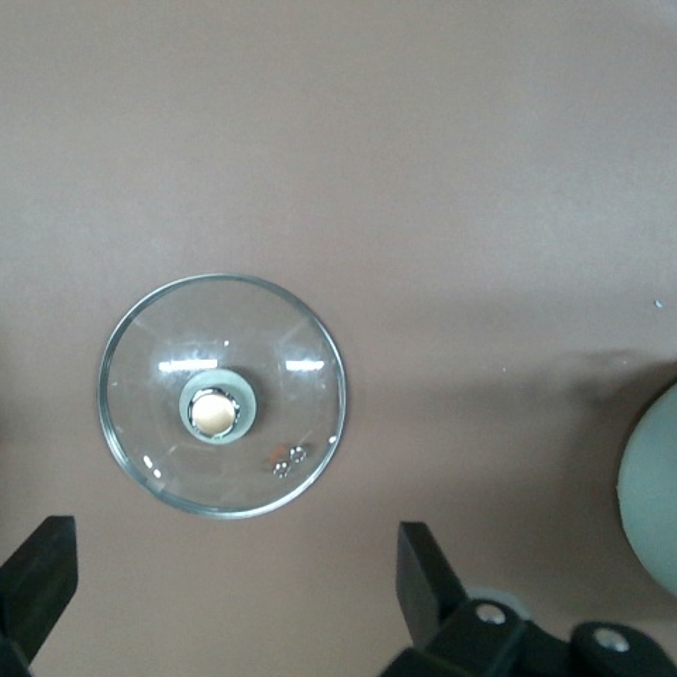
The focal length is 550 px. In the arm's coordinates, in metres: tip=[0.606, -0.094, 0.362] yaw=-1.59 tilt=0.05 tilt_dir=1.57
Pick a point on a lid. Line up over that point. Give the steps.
Lid: at (222, 399)
Going straight down, the gripper lands at: (280, 375)
Gap right in the image: about -0.049 m
Gap up in the image: about -0.013 m
Image right, in the arm's axes = (cos(yaw), sin(yaw)) = (cos(-1.59), sin(-1.59)) = (-0.019, -1.000)
Image up, in the arm's axes = (-sin(yaw), cos(yaw)) = (1.000, -0.019)
Move = gap right * image right + gap up * image up = -0.049 * (-0.019, -1.000) + (-0.013) * (1.000, -0.019) = (-0.012, 0.049) m
Target = tip + move = (0.606, -0.094) + (-0.012, 0.049) = (0.594, -0.045) m
Distance to move = sqrt((-0.012)^2 + 0.049^2) = 0.050 m
Lined up already (within 0.02 m)? 0.050 >= 0.02, so no
